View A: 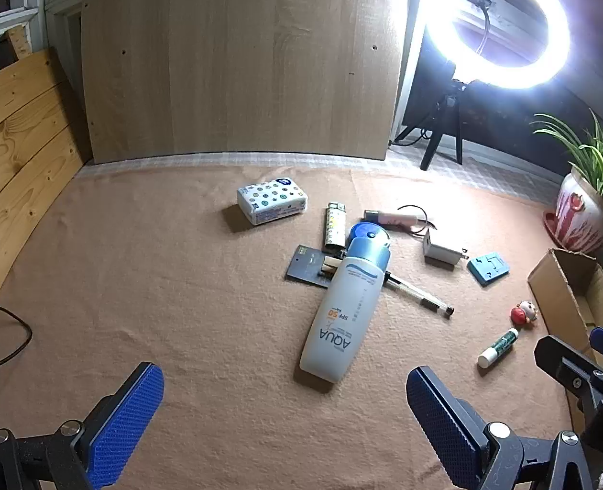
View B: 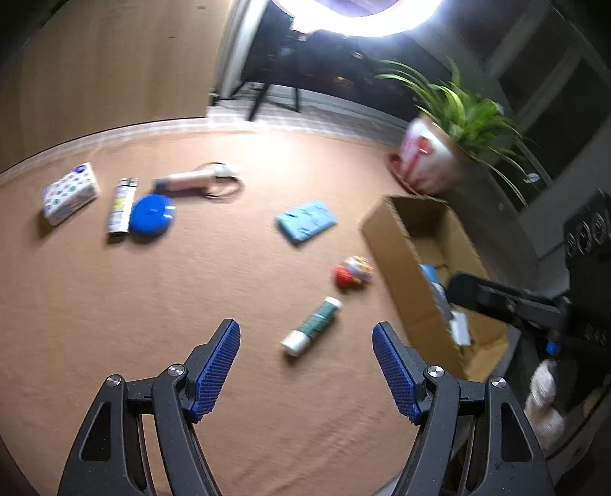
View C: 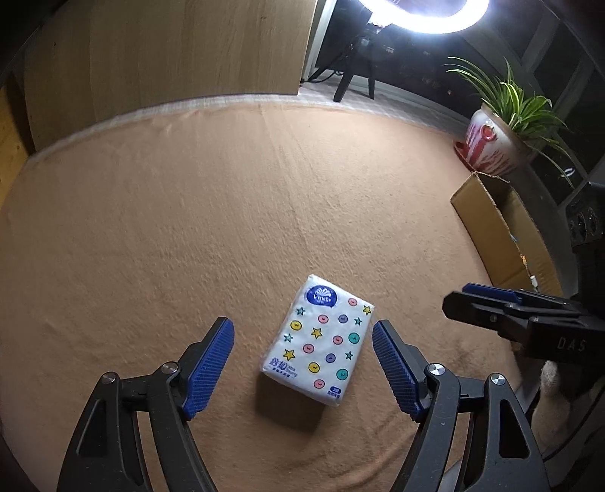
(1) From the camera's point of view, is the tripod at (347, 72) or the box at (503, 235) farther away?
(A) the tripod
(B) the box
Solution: A
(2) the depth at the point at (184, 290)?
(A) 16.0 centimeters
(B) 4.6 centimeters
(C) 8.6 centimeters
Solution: A
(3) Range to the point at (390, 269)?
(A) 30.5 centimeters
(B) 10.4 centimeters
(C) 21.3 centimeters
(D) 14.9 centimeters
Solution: C
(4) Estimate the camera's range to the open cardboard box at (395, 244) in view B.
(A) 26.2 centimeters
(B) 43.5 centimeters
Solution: A
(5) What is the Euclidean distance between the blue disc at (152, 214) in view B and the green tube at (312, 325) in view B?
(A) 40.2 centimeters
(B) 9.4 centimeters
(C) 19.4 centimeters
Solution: C
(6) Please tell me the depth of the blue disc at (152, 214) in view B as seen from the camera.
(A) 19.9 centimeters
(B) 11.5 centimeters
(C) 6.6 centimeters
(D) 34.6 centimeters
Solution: A
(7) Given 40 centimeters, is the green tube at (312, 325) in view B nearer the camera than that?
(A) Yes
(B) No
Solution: A
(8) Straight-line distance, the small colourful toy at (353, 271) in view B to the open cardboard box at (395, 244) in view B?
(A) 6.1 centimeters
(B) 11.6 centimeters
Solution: A
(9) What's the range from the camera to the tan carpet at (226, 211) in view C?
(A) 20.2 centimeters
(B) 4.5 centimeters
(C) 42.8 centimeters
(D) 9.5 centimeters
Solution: A
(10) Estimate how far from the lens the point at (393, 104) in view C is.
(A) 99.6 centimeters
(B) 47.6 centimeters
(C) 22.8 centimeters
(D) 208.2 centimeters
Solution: B
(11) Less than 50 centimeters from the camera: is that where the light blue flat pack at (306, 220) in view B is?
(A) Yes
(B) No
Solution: A
